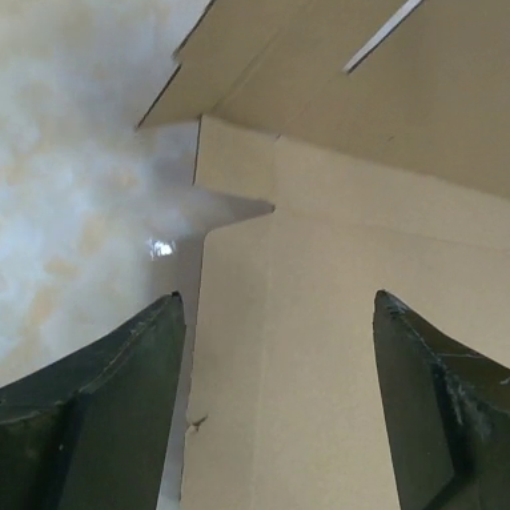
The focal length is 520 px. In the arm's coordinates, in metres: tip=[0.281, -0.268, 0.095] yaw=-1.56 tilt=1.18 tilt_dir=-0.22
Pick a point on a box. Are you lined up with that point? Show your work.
Box: at (418, 147)
Where the gripper would land, going straight down: (203, 324)
Error right in the image ~ 0.086 m
Error up in the image ~ 0.079 m
Image right, in the arm's axes = (cos(yaw), sin(yaw)) = (cos(-1.56), sin(-1.56)) = (0.011, -1.000)
Image up, in the arm's axes = (-sin(yaw), cos(yaw)) = (1.000, 0.011)
Move = error right * image right + error up * image up = 0.086 * (0.011, -1.000) + 0.079 * (1.000, 0.011) = (0.080, -0.085) m
Goal = tip + move = (0.281, -0.268) + (0.080, -0.085) = (0.361, -0.353) m
Distance to move = sqrt(0.080**2 + (-0.085)**2) = 0.117 m
Lined up (within 0.02 m)? 0.117 >= 0.02, so no
